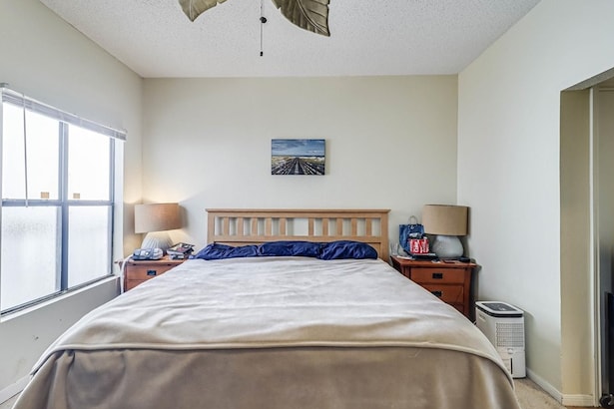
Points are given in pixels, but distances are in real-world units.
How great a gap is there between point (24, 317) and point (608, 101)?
4.11 m

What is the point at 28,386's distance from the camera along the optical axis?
1.02 metres

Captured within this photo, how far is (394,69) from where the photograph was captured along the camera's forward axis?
307cm

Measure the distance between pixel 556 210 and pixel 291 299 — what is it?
5.94 feet

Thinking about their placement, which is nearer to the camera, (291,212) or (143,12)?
(143,12)

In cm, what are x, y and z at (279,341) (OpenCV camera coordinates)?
(-11, 52, 111)

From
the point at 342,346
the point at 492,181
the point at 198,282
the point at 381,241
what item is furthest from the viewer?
the point at 381,241

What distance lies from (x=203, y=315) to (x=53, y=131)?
2119 mm

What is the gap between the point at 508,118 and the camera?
240 centimetres

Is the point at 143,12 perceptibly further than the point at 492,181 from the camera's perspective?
No

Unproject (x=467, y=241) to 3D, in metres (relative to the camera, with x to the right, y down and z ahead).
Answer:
(1.66, 0.39, 3.06)

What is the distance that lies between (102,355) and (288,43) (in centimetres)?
252

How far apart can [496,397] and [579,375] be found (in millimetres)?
1398

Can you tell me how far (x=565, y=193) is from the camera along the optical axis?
1907 millimetres

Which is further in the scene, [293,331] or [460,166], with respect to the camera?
[460,166]

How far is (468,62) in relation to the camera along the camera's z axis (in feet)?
9.62

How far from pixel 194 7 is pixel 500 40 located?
8.88ft

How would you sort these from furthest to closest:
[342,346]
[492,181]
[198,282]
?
1. [492,181]
2. [198,282]
3. [342,346]

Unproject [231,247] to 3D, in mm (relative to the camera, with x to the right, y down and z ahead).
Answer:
(-767, 439, 2955)

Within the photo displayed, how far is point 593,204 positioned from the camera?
189 centimetres

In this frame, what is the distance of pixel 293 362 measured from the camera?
1.08 metres

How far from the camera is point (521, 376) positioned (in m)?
2.16

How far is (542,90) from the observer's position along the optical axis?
2.06 metres
